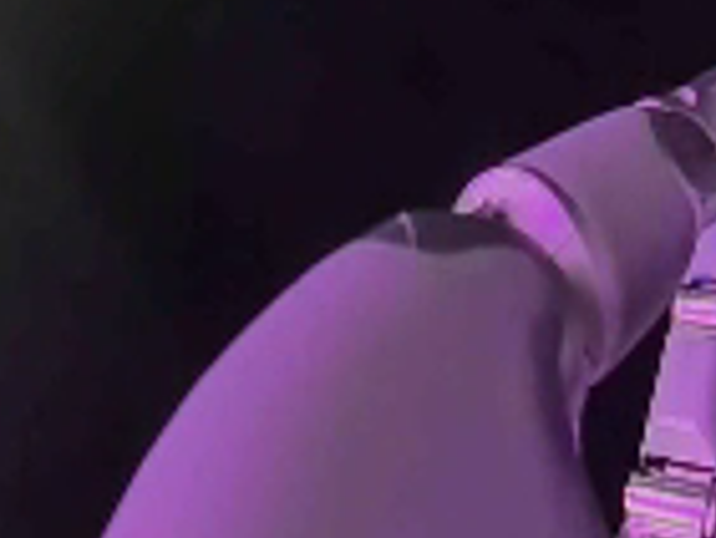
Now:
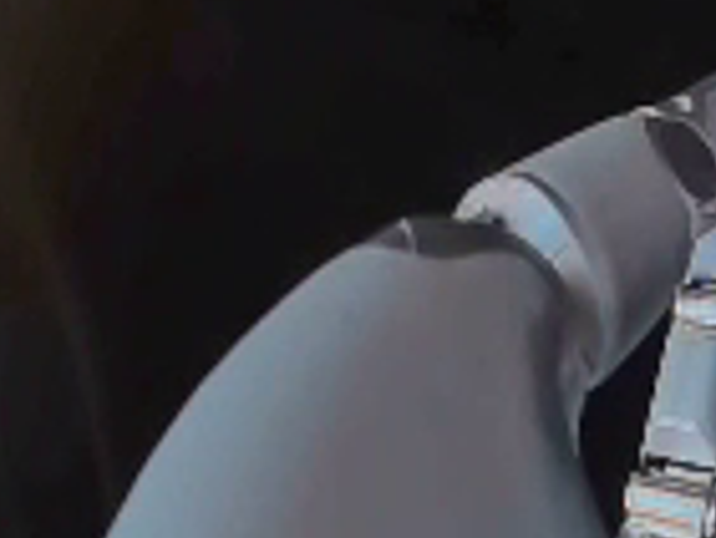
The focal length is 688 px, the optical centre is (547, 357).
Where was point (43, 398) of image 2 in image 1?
[68, 359]
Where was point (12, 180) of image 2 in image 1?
[27, 149]
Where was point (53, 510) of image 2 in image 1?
[82, 468]
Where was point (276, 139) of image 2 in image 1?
[292, 83]
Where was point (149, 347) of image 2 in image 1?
[173, 298]
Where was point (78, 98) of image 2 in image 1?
[90, 63]
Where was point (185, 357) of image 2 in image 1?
[210, 305]
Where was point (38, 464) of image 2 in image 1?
[65, 424]
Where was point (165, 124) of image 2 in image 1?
[179, 78]
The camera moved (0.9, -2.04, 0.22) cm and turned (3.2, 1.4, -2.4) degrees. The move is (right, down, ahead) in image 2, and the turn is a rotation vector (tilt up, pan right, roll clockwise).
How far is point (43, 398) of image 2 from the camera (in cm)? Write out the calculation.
In image 1: (68, 359)
Lens distortion: too large to triangulate
Estimated depth ≈ 63.1 cm
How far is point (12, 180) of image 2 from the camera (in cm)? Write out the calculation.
In image 1: (27, 149)
Lens distortion: too large to triangulate
Estimated depth ≈ 72.8 cm
